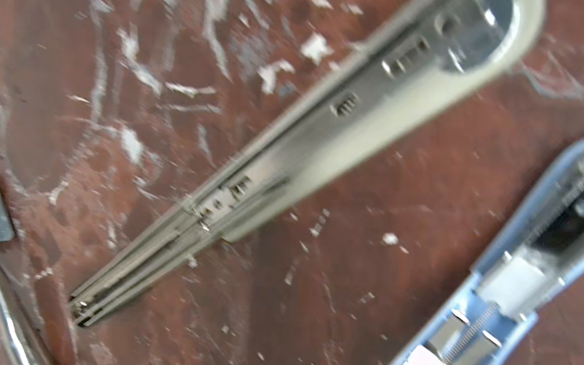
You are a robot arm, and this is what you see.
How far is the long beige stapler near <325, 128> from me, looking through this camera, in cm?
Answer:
around 16.7 centimeters
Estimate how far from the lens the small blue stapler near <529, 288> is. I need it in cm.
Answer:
around 15.7 centimeters
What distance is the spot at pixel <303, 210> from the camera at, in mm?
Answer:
around 205 millimeters
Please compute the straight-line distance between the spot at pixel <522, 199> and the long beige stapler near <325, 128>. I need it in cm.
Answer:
around 7.4 centimeters
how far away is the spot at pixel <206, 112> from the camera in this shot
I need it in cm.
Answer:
around 22.1 centimeters
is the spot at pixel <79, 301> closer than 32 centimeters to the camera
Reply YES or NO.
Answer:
YES
